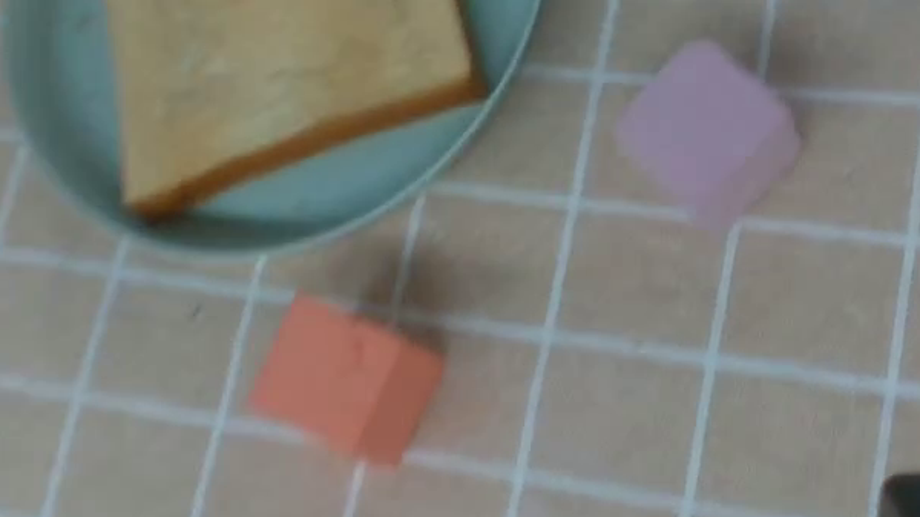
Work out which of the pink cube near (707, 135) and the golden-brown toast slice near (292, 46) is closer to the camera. the pink cube
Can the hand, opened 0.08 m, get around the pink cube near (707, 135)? yep
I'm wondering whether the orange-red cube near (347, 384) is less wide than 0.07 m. yep
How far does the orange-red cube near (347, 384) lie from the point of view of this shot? 0.376 m
